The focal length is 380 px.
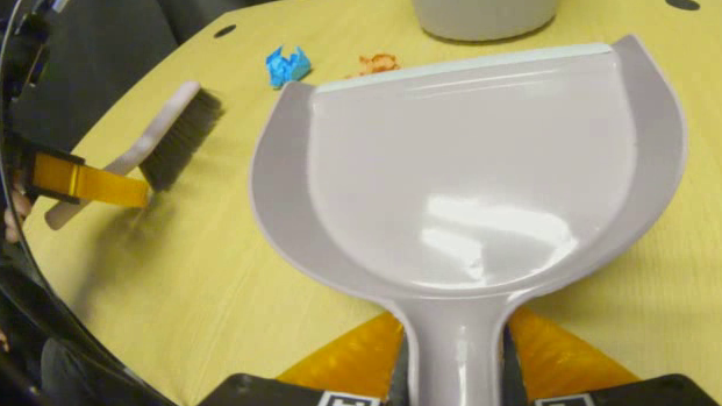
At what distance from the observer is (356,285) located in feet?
0.535

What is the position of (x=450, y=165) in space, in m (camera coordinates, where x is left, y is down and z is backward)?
(-0.048, -0.023, -0.197)

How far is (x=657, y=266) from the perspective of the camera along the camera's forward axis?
0.172 m

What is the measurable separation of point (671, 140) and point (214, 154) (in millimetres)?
410

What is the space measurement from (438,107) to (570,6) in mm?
381

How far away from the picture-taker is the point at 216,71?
0.556m

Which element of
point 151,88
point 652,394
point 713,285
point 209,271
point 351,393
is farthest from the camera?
point 151,88

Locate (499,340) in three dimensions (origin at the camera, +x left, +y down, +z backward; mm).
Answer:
(-44, 56, -116)

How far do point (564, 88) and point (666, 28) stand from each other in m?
0.334

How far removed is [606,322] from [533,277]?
0.067 m

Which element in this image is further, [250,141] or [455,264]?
[250,141]

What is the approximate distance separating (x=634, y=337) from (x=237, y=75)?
1.897ft

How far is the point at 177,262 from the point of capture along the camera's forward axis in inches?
12.15

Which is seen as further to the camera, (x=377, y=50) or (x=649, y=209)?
(x=377, y=50)

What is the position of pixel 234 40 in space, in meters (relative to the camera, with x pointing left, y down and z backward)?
(0.269, -0.337, -0.641)

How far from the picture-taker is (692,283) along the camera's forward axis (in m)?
0.155

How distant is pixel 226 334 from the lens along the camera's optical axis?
249 mm

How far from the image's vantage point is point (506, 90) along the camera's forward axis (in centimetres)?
18.7

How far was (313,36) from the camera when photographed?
0.531 metres

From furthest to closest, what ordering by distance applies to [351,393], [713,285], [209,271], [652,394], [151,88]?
[151,88] > [209,271] > [713,285] > [351,393] > [652,394]

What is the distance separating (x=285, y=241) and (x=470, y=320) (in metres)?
0.090

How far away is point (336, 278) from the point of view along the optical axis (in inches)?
6.48

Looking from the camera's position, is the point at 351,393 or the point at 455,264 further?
the point at 455,264
